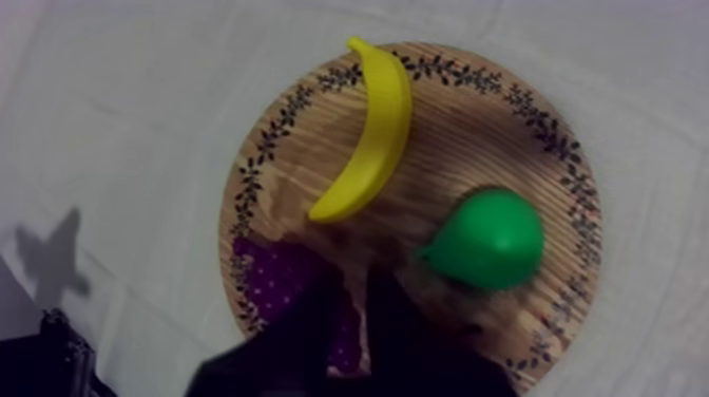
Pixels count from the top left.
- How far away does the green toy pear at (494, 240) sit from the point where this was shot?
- Estimated at 24.3 centimeters.
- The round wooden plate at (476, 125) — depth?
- Its depth is about 29.9 centimeters.
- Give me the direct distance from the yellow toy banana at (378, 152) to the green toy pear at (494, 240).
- Close to 10.0 centimeters.
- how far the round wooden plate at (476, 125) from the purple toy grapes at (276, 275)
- Best guess: 18.4 centimeters.
